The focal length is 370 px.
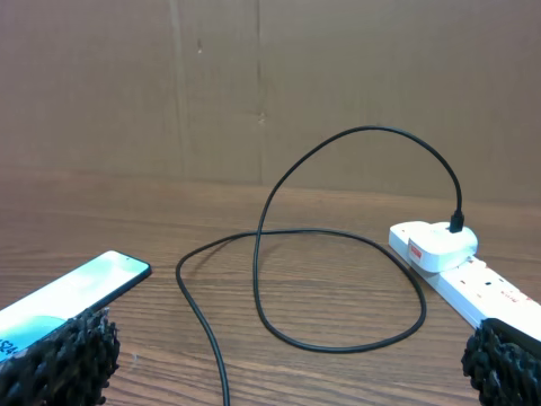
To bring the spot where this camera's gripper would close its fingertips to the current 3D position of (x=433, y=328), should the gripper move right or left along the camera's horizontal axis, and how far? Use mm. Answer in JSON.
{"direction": "right", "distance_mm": 146}

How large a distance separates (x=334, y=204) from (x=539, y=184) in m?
0.327

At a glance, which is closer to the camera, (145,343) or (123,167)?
(145,343)

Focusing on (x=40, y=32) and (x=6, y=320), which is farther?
(x=40, y=32)

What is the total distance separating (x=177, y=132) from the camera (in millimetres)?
661

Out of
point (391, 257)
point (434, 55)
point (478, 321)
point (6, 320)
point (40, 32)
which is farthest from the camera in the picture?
point (40, 32)

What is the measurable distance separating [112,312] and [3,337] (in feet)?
0.283

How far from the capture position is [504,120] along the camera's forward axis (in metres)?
0.521

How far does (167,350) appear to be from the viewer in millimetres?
328

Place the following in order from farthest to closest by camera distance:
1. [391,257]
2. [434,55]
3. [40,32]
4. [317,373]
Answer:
1. [40,32]
2. [434,55]
3. [391,257]
4. [317,373]

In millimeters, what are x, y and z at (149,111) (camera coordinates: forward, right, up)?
(657, -210, 161)

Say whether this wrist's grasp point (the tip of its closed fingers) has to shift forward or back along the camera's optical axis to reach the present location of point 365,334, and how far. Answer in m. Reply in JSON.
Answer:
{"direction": "forward", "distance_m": 0.238}

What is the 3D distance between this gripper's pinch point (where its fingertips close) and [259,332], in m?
0.263

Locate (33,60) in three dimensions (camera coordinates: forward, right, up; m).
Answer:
(0.674, -0.416, 0.252)

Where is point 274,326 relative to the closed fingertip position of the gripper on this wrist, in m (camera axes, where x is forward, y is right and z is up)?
(0.253, -0.003, -0.082)

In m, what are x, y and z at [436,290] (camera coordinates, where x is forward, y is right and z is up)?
(0.376, 0.178, -0.093)

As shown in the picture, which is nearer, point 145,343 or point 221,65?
point 145,343

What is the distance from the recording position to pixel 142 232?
516 millimetres

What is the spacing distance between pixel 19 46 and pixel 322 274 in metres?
0.661

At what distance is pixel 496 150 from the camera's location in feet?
1.770

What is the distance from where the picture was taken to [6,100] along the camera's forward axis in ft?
2.362

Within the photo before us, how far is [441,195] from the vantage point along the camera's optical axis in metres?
0.588

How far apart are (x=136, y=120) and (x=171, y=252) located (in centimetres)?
31.0

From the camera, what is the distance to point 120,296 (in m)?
0.398

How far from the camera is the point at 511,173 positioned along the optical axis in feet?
1.796

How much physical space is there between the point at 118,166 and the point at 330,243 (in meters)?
0.455
